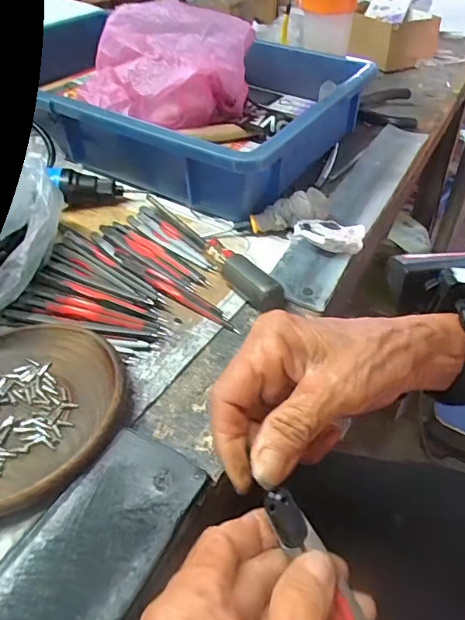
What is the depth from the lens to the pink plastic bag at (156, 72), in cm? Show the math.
Edges: (78, 90), (248, 89)
Physical span across the view ≈ 18.7 cm
Span in pixels = sqrt((248 - 78)^2 + (90 - 89)^2) = 170 px
Focal length ≈ 480 px
Depth = focal length * physical span / span in pixels = 480 * 18.7 / 170 = 52.8 cm
